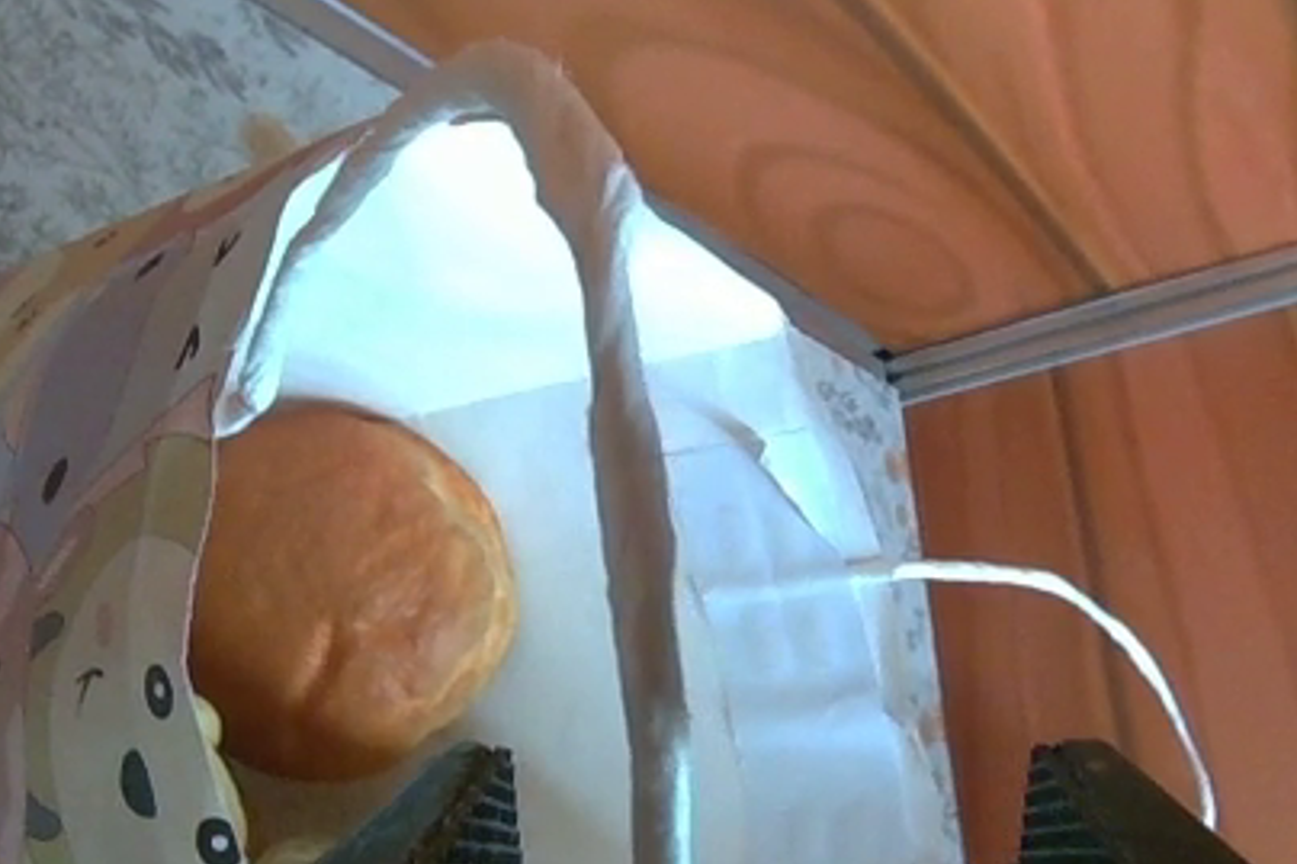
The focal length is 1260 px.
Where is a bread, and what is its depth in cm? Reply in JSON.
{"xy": [354, 592], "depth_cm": 28.8}
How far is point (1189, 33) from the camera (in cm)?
70.9
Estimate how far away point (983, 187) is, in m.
0.861
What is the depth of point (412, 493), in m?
0.300
